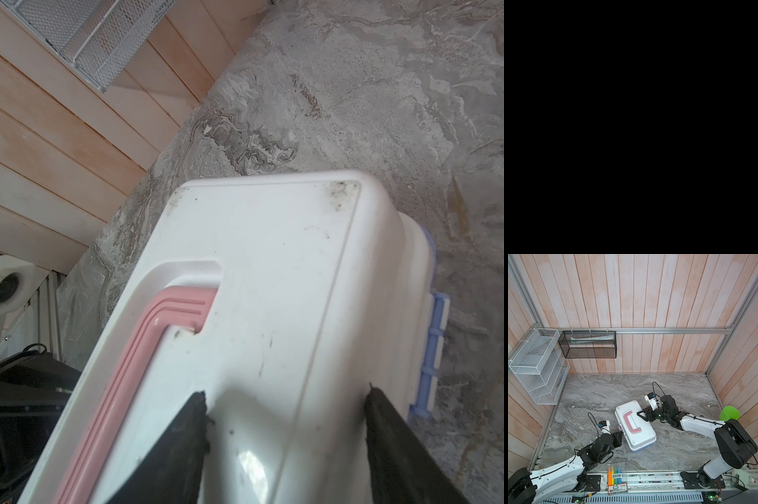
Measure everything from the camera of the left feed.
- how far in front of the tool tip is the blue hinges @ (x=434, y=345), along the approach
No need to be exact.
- About 1 in.
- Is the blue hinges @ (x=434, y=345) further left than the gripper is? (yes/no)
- No.
